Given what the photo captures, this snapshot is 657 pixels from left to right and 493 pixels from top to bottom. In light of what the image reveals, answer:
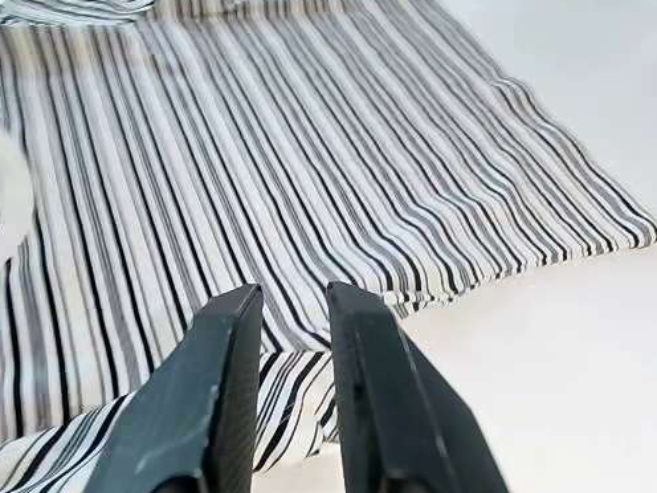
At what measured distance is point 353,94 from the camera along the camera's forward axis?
1.054 feet

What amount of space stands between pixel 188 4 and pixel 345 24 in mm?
135

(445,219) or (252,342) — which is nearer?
(252,342)

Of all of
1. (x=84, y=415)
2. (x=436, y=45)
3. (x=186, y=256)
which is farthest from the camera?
(x=436, y=45)

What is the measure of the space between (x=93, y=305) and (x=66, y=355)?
26mm

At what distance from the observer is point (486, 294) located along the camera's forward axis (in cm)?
23.9

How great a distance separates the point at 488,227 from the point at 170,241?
19.4 centimetres

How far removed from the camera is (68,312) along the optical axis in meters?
0.182

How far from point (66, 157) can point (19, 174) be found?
27 millimetres

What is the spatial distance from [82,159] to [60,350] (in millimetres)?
120

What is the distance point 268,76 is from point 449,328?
0.745ft

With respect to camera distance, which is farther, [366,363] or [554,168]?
[554,168]

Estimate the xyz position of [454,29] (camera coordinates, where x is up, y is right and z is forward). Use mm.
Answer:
(200, 116, 396)

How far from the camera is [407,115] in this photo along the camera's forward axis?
31.9 centimetres

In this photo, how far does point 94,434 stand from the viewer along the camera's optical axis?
15.3 centimetres

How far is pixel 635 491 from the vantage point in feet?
0.636

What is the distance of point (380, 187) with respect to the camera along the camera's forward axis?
269 mm

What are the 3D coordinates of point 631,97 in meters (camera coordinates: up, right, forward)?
(0.129, 0.263, 0.377)

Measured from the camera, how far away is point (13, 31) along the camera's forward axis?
27.1 cm

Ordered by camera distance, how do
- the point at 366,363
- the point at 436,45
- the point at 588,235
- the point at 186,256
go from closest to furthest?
the point at 366,363, the point at 186,256, the point at 588,235, the point at 436,45

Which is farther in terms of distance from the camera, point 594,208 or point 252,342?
point 594,208

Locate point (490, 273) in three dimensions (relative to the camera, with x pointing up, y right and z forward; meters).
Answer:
(-0.016, 0.095, 0.243)

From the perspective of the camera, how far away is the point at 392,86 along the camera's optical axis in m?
0.335
